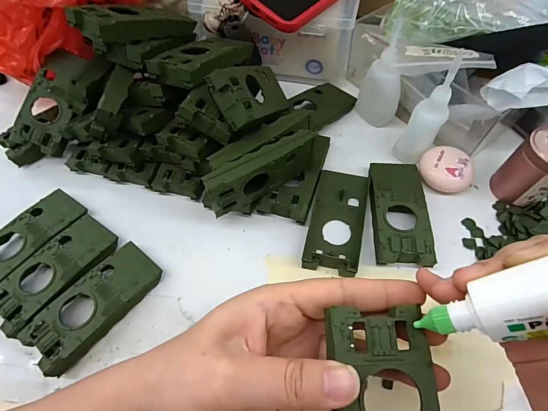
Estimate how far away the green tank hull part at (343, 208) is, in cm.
30.5
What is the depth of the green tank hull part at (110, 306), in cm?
27.2
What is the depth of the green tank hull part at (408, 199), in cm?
30.2
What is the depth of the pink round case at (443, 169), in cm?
32.0
